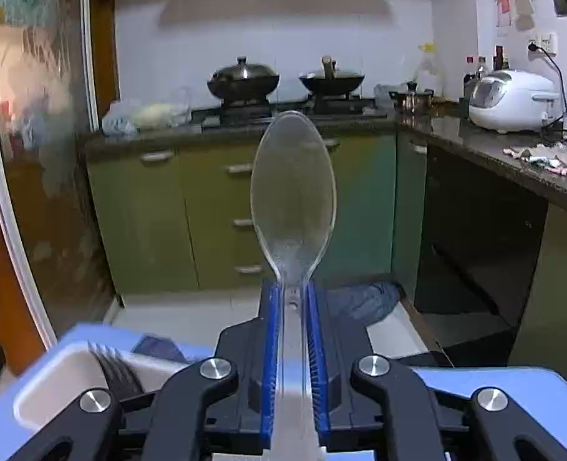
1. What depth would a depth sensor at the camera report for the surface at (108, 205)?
Close to 148cm.
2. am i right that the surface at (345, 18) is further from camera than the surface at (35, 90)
Yes.
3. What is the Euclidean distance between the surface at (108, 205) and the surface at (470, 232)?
That's roughly 135cm.
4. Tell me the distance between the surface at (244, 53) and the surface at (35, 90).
They're about 107cm apart.
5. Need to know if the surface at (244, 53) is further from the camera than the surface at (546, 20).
Yes.
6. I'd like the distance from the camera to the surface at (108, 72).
Roughly 166cm.
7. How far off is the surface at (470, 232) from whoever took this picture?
The depth is 100cm.
